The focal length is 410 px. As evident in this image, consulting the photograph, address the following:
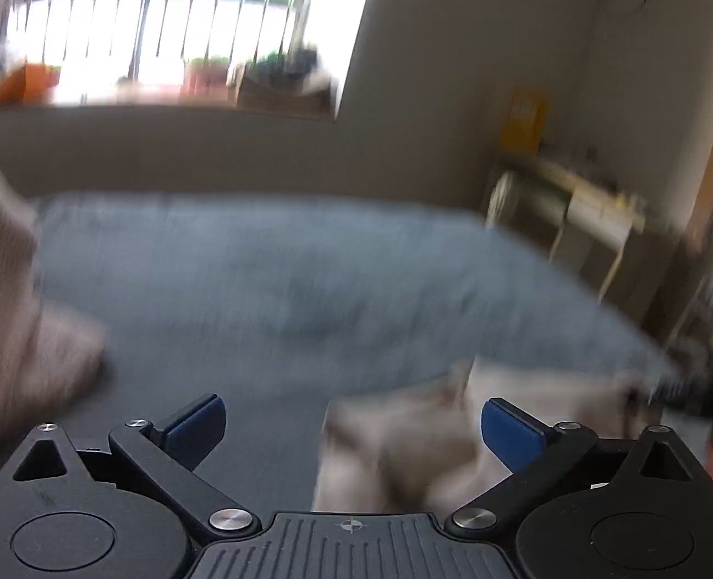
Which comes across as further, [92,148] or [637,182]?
[637,182]

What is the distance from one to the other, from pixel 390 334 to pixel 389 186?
45.84 inches

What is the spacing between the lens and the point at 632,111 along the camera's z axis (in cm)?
142.1

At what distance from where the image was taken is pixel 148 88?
3.784ft

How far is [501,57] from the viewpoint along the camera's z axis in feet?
4.63

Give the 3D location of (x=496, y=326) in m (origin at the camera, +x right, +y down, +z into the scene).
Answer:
(0.199, 0.052, 0.562)

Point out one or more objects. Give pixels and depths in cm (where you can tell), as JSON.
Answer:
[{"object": "bright window", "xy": [159, 14]}, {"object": "beige garment", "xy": [407, 437]}, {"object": "blue-grey bed", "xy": [253, 283], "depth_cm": 51.9}]

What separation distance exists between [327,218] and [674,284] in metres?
1.42

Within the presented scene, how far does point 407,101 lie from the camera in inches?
55.80

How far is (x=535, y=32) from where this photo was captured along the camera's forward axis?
137.8cm

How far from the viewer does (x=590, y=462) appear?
84 mm

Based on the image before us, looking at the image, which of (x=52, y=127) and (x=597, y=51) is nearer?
(x=52, y=127)

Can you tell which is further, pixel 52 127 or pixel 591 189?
pixel 591 189

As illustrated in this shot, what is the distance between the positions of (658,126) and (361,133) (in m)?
1.30

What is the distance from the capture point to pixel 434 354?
1.575 feet

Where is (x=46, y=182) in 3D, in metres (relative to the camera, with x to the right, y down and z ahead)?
(-1.038, -0.371, 1.061)

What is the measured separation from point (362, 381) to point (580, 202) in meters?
1.29

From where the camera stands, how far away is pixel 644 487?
0.06 m
